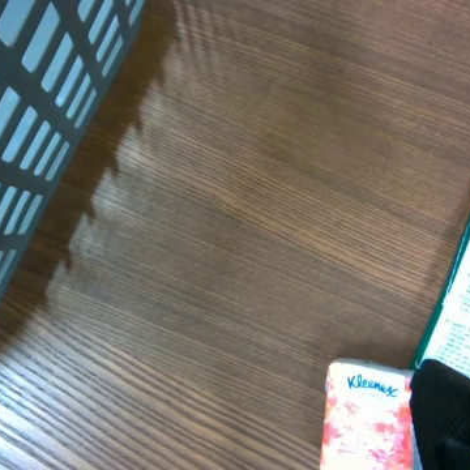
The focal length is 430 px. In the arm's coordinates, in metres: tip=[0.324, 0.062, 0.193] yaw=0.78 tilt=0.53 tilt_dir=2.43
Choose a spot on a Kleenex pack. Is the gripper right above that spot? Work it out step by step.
Kleenex pack: pixel (367, 418)
Going straight down, the gripper lands at: (207, 306)
Gap right in the picture ~ 0.101 m
Gap up in the picture ~ -0.065 m
Picture right, in the arm's axes = (cos(yaw), sin(yaw)) = (cos(0.78), sin(0.78)) = (0.711, 0.703)
Picture up, in the arm's axes = (-sin(yaw), cos(yaw)) = (-0.703, 0.711)
Move = gap right * picture right + gap up * picture up = 0.101 * (0.711, 0.703) + (-0.065) * (-0.703, 0.711) = (0.118, 0.025) m
Goal = tip + move = (0.324, 0.062) + (0.118, 0.025) = (0.442, 0.087) m
Distance to move = sqrt(0.118**2 + 0.025**2) = 0.121 m
Lined up (within 0.02 m)? 0.121 >= 0.02, so no
